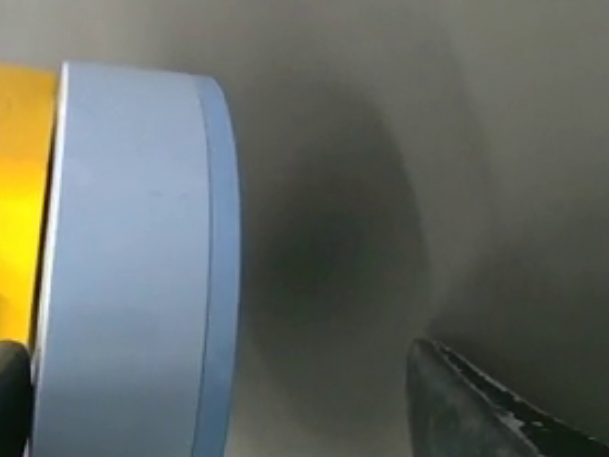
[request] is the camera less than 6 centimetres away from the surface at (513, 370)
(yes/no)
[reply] No
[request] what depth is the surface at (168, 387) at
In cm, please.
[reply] Approximately 12.1 centimetres
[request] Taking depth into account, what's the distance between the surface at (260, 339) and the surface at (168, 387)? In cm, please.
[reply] Approximately 9.1 centimetres
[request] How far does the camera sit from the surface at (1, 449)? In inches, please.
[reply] Approximately 4.8 inches
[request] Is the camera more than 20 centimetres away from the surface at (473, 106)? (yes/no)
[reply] No
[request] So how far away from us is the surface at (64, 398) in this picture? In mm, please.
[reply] Approximately 118 millimetres
